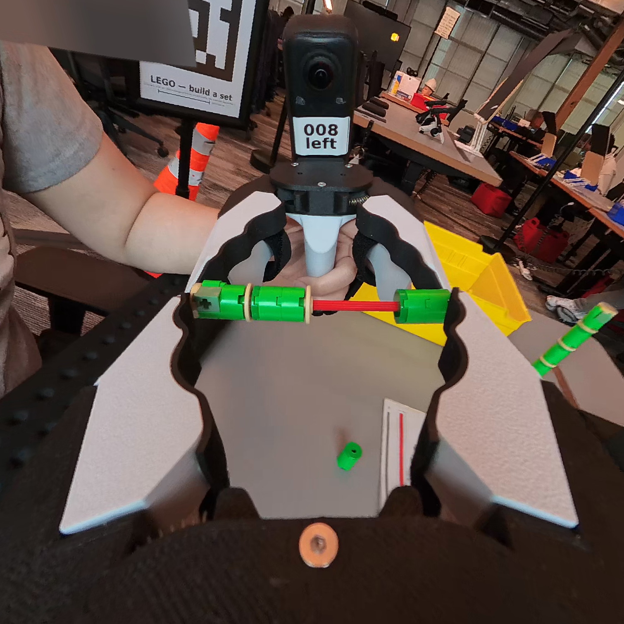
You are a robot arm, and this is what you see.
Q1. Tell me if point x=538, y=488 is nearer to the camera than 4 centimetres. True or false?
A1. False.

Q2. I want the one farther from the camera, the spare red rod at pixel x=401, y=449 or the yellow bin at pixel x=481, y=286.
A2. yellow bin

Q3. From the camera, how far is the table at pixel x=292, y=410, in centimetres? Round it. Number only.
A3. 33

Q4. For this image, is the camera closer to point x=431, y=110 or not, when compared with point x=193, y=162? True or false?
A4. False.

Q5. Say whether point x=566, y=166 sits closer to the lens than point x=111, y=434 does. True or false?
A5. False.

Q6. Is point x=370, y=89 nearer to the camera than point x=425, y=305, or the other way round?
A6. point x=425, y=305

